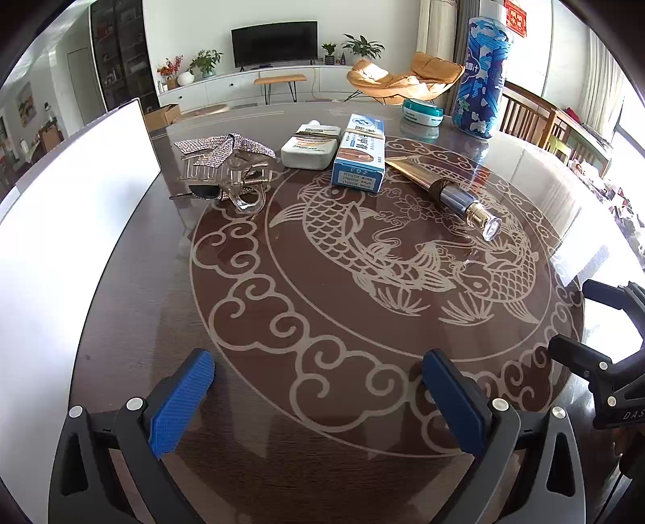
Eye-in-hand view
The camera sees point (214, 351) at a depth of 12.1 centimeters.
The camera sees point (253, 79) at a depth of 191.3 centimeters.
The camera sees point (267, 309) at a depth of 13.6 centimeters.
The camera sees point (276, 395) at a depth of 10.9 centimeters.
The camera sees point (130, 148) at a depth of 17.5 centimeters.
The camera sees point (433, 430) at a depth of 9.6 centimeters.
